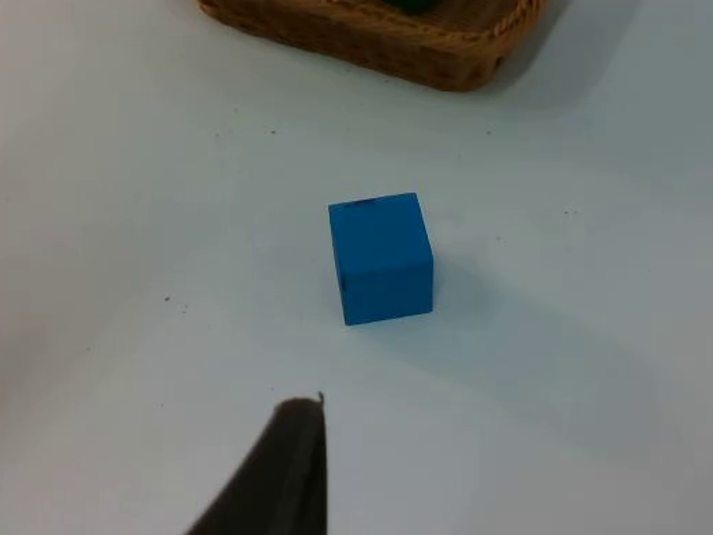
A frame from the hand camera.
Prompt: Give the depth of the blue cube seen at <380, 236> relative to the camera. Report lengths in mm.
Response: 444 millimeters

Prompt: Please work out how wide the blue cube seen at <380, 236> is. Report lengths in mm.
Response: 50 millimeters

